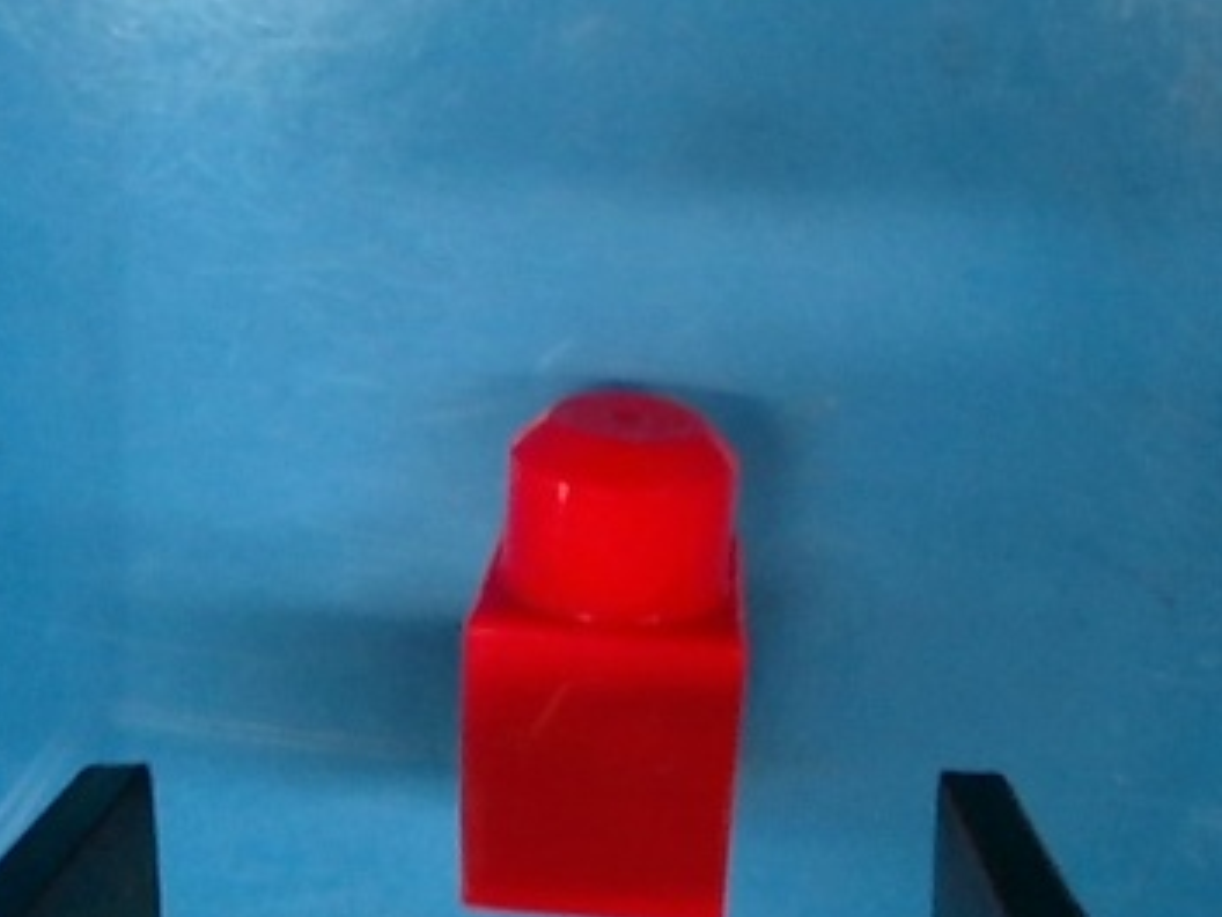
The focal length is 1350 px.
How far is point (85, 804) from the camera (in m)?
0.141
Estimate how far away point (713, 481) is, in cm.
15.3
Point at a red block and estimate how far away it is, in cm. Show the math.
Position in the image: (605, 658)
Endpoints: (584, 914), (627, 395)
Size in the image = √((627 − 584)² + (914 − 395)²) = 521 px
Physical size ≈ 6.1 cm
Distance = focal length × physical size ÷ size in the image = 1350 × 6.1 ÷ 521 = 15.8 cm
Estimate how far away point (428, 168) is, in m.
0.166
